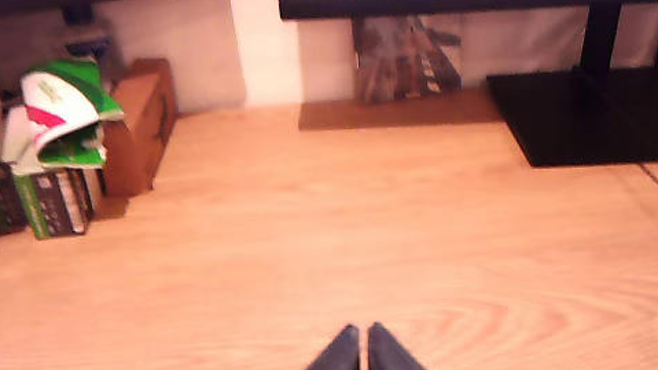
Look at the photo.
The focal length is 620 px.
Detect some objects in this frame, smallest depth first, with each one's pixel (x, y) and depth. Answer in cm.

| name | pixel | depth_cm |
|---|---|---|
| brown box | [135, 146] | 43.6 |
| book | [95, 193] | 44.2 |

